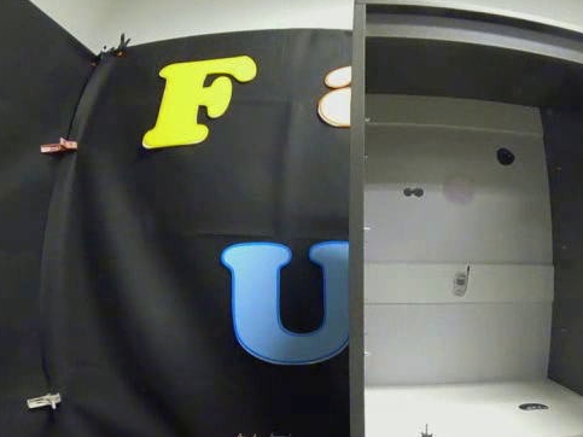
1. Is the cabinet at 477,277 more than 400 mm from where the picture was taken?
yes
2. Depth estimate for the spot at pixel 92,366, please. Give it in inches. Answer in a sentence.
The camera sees the spot at pixel 92,366 at a depth of 33.7 in.
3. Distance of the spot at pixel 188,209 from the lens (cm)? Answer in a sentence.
The distance from the camera to the spot at pixel 188,209 is 92.0 cm.
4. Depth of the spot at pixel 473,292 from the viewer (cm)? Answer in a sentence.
The spot at pixel 473,292 appears at a camera distance of 60.7 cm.
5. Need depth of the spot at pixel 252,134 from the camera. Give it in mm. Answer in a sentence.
Looking through the camera, the spot at pixel 252,134 is about 950 mm away.
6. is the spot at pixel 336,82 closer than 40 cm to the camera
no
